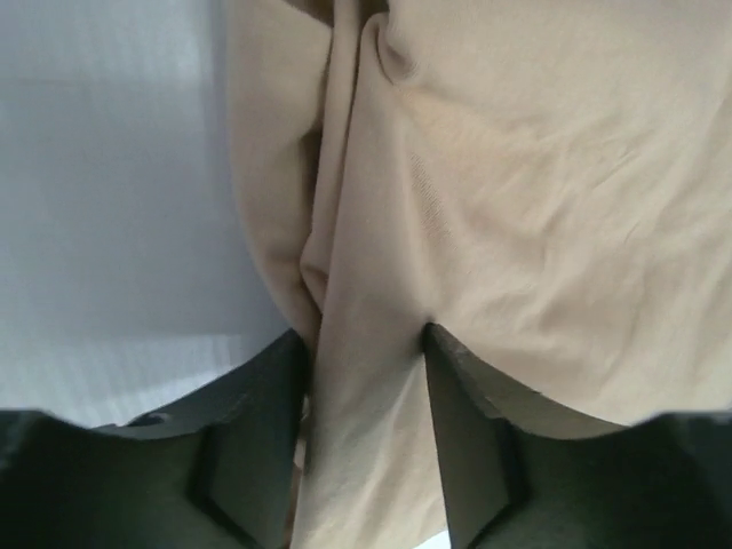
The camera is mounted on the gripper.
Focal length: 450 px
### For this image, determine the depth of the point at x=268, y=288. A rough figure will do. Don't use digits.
Thirteen centimetres.

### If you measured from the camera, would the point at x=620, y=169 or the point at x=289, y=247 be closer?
The point at x=289, y=247.

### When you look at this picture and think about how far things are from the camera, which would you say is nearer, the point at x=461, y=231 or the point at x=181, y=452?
The point at x=181, y=452.

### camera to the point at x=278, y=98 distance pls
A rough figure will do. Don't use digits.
Eleven centimetres.

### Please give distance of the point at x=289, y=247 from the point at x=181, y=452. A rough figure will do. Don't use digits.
Eight centimetres.

